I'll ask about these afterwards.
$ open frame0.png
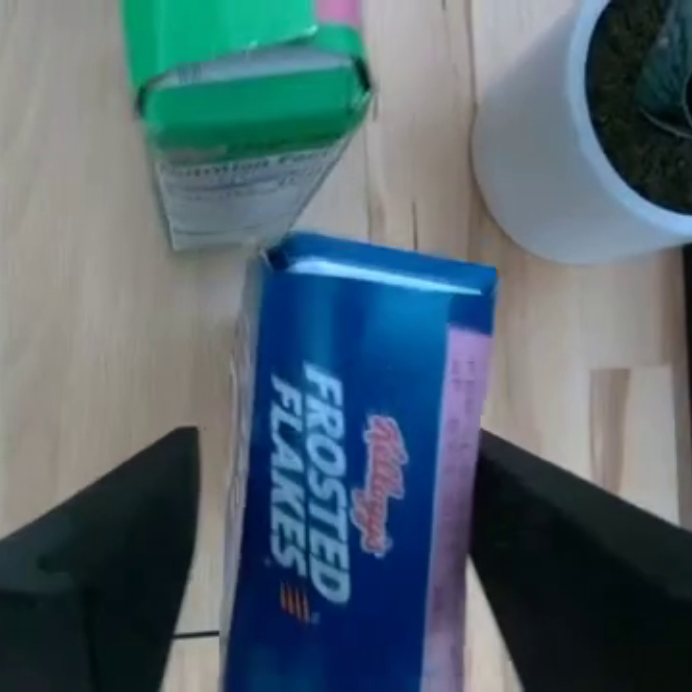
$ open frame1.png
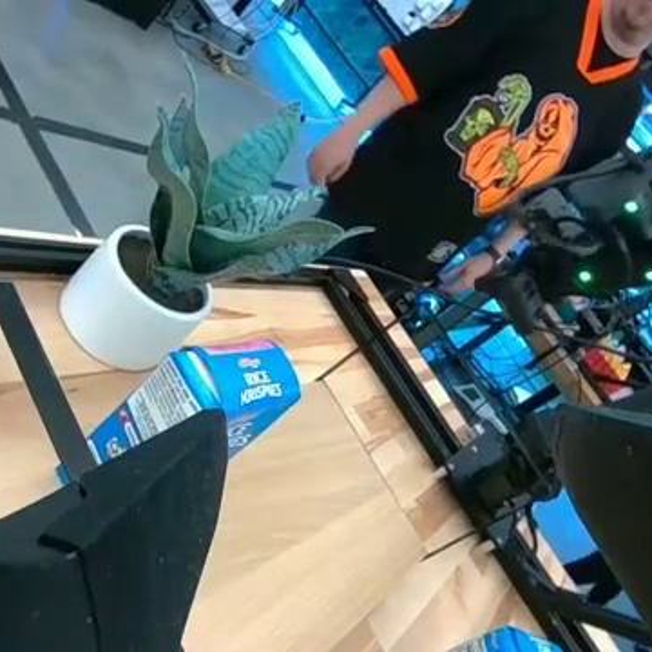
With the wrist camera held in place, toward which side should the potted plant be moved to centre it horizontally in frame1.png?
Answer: right
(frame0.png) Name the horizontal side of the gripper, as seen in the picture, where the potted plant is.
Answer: right
